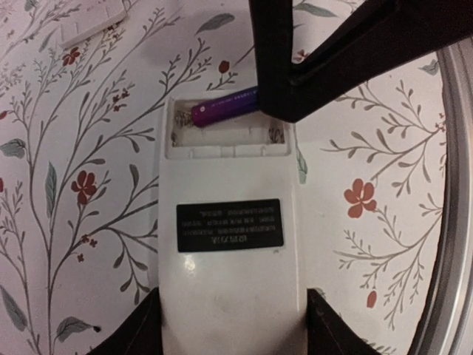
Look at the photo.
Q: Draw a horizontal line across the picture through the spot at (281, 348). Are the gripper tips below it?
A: No.
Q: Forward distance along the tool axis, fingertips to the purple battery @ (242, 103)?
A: About 3.8 cm.
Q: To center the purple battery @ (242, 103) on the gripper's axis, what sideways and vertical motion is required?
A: Right: 0.3 cm, up: 7.0 cm.
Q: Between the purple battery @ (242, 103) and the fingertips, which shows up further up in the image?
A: The purple battery @ (242, 103).
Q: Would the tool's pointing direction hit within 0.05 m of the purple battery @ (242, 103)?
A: no
